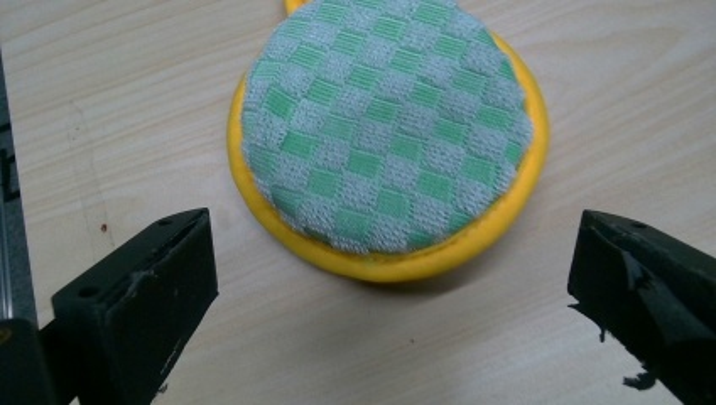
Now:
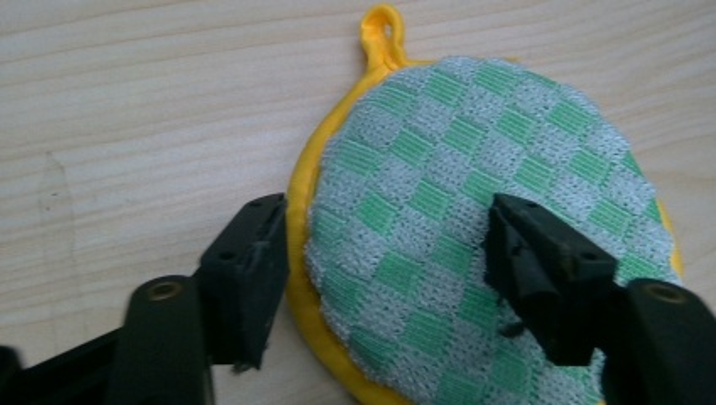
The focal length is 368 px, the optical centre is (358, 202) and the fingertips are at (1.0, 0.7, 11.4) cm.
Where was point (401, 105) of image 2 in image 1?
[298, 30]
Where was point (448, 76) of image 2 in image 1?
[334, 4]
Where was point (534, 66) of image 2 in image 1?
out of view
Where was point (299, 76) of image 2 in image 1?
[241, 20]
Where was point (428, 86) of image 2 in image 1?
[318, 14]
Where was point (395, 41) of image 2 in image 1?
out of view
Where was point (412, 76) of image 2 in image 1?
[307, 9]
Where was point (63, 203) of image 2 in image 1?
[83, 133]
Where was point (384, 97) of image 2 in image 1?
[286, 27]
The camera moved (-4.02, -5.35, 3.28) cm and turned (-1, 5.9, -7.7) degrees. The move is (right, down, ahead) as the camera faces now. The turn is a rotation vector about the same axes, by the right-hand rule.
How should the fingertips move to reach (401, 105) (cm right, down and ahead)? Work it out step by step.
In image 1: (298, 30)
Lens distortion: small
With the camera's turn undone = (298, 30) rotated by (1, -5.9, 7.7) degrees = (283, 9)
Shift in x = 283 − 401 = -118 px
Pixels from centre = 283 − 358 = -75 px
Depth = (focal length × move right − pixels from centre × move ahead) / shift = (368 × (-4.02) − (-75) × 3.28) / (-118) = (-1479.36 − (-246)) / (-118) = -1233.36 / (-118) = 10.5 cm
Right of the camera = (x − centre x) × depth / focal length = (401 − 358) × 10.5 / 368 = 1.2 cm
Down from the camera = (y − centre y) × depth / focal length = (105 − 202) × 10.5 / 368 = -2.8 cm
Offset = (right, down, depth) − fingertips = (1.2, -2.8, 10.5) − (1.0, 0.7, 11.4) = (0.2, -3.5, -0.9) cm
Between the fingers? no
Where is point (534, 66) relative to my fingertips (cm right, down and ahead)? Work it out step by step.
In image 1: out of view, so can't triangulate
Estimated depth ≈ 15.1 cm
Right of the camera = (x − centre x) × depth / focal length = (534 − 358) × 15.1 / 368 = 7.2 cm
Down from the camera = (y − centre y) × depth / focal length = (66 − 202) × 15.1 / 368 = -5.6 cm
Offset = (right, down, depth) − fingertips = (7.2, -5.6, 15.1) − (1.0, 0.7, 11.4) = (6.2, -6.3, 3.7) cm
Between the fingers? no
